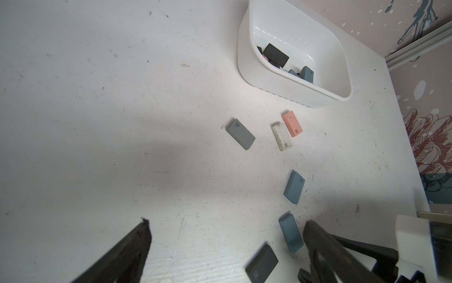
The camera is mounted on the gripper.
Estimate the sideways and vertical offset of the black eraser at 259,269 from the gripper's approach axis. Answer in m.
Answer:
Right 0.045 m and down 0.148 m
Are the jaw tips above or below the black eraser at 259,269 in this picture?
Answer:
Above
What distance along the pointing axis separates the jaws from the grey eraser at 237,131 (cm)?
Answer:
16.3 cm
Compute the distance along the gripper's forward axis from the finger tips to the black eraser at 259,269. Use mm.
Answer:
50 mm
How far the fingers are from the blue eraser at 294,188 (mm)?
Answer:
207 mm
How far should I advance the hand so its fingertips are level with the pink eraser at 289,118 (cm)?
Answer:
22.4 cm
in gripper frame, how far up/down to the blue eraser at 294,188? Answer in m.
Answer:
Down 0.101 m
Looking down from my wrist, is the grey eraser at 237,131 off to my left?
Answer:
No
